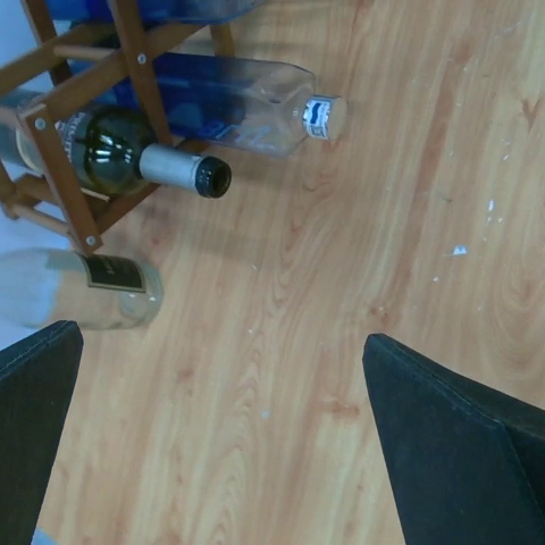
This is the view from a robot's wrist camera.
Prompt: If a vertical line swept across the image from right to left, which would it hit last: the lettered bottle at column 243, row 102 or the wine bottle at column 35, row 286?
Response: The wine bottle

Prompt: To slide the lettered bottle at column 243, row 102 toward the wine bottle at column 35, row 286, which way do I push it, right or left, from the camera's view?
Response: Left

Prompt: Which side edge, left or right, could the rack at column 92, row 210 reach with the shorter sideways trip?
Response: Left

